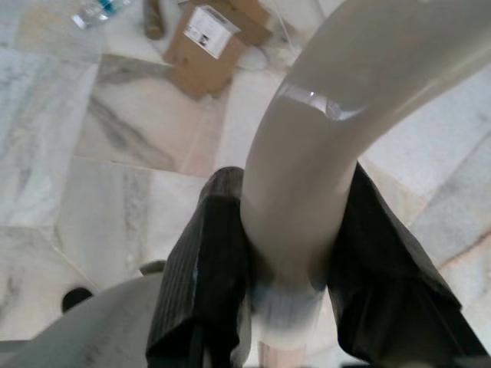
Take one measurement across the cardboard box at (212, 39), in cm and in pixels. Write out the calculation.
Actual size ~ 15.7 cm
Edge pixels: (183, 14), (237, 60)
Size in pixels = sqrt((237 - 183)**2 + (60 - 14)**2) = 71 px
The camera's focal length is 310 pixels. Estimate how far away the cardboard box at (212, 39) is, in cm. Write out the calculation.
Depth = focal length * actual size / size in pixels = 310 * 15.7 / 71 = 68.5 cm
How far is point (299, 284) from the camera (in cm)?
6.7
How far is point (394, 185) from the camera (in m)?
0.691
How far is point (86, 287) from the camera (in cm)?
66.5
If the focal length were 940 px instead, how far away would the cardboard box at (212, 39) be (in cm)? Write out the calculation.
Depth = focal length * actual size / size in pixels = 940 * 15.7 / 71 = 207.9 cm
